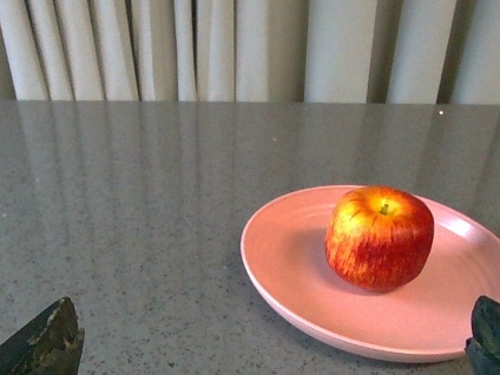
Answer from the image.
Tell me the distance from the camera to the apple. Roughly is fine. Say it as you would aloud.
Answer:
Twenty-nine centimetres.
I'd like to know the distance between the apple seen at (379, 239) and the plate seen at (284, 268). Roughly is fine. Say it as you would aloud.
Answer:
Eight centimetres.
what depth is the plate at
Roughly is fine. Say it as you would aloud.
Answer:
Thirty-five centimetres.
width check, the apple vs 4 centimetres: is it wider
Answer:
Yes.
